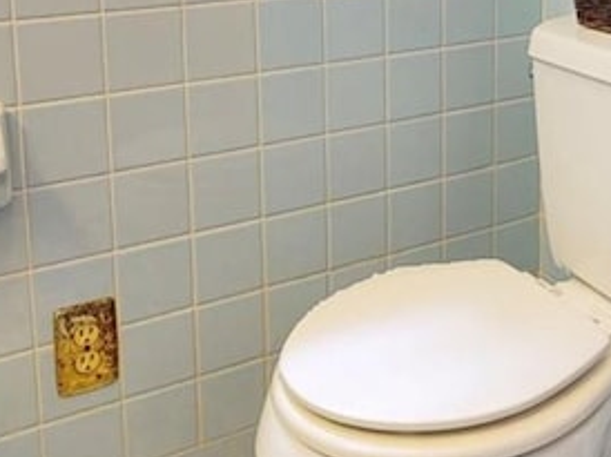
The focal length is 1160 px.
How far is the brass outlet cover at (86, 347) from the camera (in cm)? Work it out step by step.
Edge pixels: (85, 302), (85, 394)
Actual size ≈ 13.6 cm
Size in the image = 394 - 302 = 92 px
Depth = focal length × actual size / size in the image = 1160 × 13.6 / 92 = 171.5 cm
